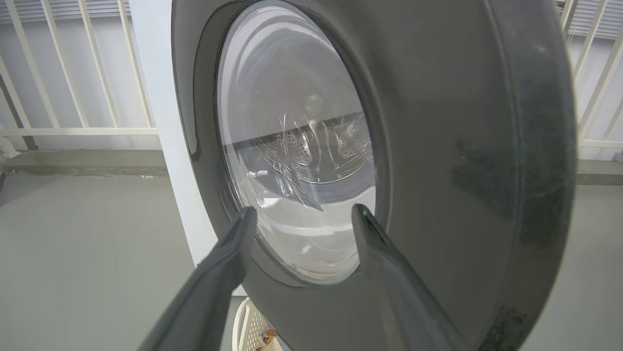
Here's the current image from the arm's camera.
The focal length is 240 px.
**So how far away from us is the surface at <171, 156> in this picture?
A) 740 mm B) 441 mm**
B

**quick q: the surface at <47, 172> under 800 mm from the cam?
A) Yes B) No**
B

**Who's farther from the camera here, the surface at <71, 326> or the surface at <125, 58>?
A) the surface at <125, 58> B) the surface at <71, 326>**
A

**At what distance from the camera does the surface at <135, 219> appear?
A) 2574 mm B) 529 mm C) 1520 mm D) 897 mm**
D

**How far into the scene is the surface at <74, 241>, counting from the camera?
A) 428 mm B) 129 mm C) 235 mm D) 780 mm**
D

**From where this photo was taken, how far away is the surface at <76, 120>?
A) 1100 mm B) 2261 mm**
A

